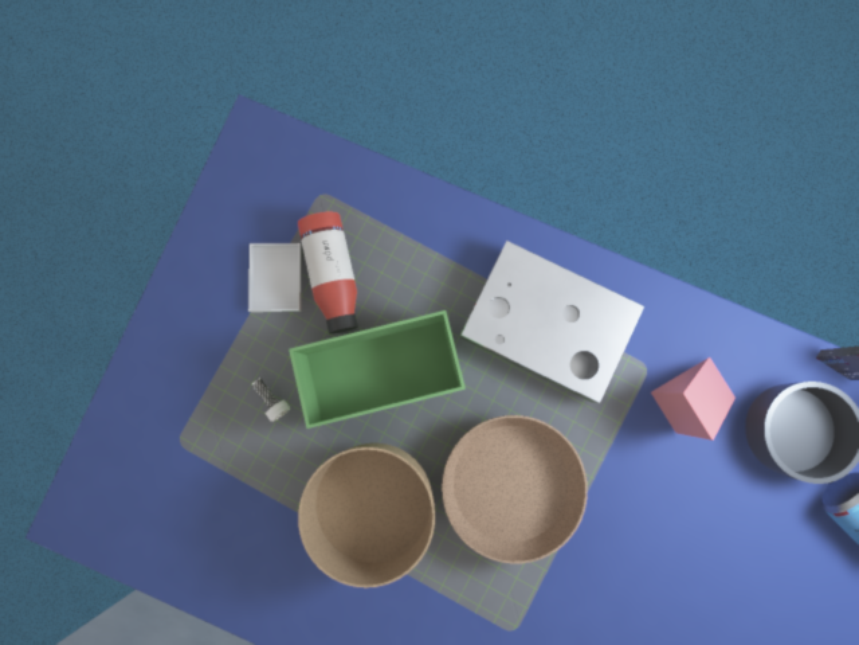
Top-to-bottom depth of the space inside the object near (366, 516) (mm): 65
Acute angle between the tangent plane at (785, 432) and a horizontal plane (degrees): 0
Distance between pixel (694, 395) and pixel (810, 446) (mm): 163
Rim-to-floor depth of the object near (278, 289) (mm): 8
